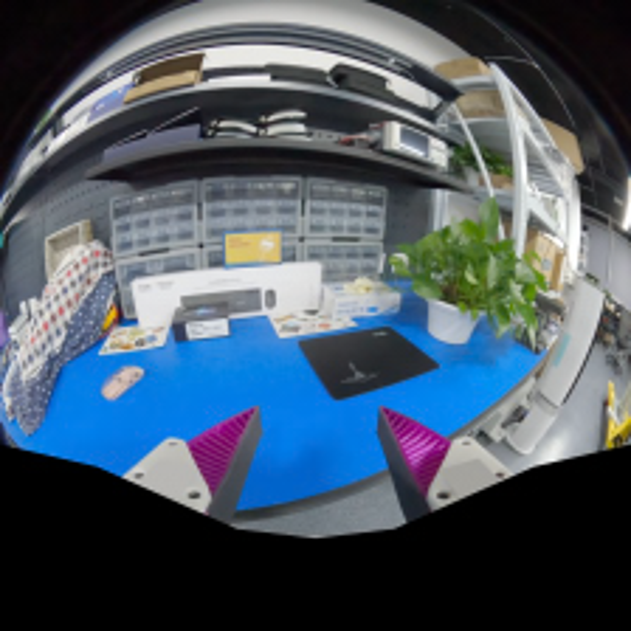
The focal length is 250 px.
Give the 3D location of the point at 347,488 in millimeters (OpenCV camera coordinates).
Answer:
(40, 220, 252)

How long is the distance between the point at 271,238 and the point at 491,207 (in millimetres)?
557

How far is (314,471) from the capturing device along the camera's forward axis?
0.27m

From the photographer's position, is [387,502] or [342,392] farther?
[387,502]

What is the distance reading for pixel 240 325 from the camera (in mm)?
628

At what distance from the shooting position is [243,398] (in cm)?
38.7

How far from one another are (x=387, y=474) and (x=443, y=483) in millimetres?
262

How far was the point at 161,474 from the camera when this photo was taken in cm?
6.6

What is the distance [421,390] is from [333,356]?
0.19 meters

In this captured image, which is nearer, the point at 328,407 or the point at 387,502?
the point at 328,407

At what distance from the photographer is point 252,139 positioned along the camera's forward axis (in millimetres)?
413

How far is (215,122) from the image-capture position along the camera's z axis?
1.451ft

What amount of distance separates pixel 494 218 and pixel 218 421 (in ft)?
2.28

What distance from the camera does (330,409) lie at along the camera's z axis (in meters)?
0.37

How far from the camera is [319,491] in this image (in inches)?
9.43

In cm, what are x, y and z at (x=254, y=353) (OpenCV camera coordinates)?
(-13.1, 8.3, 51.5)

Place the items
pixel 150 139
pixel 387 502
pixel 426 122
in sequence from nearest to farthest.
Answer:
pixel 150 139, pixel 426 122, pixel 387 502

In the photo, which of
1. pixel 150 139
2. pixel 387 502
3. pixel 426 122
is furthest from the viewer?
pixel 387 502

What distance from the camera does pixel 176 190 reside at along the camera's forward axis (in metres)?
0.51

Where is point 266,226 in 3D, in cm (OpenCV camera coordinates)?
(-13.9, -24.6, 65.1)

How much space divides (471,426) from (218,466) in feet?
1.43

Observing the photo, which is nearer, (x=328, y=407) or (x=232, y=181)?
(x=328, y=407)

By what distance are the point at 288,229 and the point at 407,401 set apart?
0.54 meters
